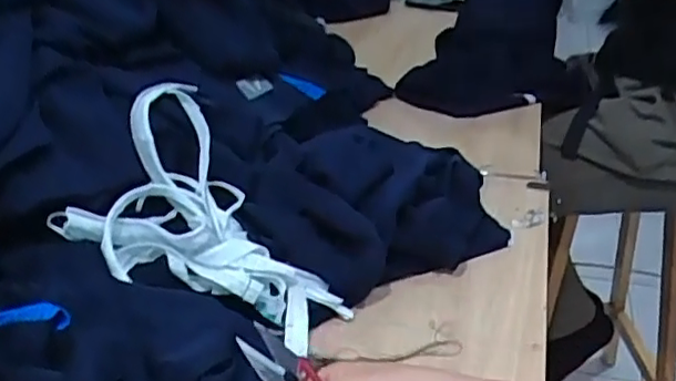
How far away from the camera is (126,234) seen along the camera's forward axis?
616 mm

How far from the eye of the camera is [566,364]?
4.184 ft

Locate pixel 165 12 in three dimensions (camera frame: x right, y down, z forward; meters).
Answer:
(-0.193, -0.199, 0.746)

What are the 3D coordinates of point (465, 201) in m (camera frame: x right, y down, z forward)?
(0.133, 0.011, 0.690)

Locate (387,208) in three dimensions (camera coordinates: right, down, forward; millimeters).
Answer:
(47, 17, 635)

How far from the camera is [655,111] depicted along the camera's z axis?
978mm

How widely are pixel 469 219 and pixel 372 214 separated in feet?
0.362

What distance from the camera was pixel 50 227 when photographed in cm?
57.1

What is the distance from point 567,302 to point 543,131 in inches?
15.35

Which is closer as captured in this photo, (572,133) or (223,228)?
(223,228)

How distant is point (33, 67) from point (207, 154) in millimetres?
173

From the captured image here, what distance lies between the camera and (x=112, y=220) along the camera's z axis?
59.5 centimetres

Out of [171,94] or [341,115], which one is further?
[341,115]

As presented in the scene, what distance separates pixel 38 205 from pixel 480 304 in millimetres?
406

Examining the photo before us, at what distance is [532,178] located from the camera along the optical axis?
81.3 centimetres

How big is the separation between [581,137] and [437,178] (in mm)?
459

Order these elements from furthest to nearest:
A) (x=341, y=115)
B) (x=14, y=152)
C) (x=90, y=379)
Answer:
(x=341, y=115), (x=14, y=152), (x=90, y=379)

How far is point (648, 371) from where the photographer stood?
144.1 centimetres

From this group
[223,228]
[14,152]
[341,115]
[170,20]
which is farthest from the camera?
[341,115]

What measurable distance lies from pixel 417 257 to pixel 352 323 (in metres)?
0.098

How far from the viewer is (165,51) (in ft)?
2.370

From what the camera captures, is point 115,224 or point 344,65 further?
point 344,65

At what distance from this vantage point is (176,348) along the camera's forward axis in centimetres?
49.6
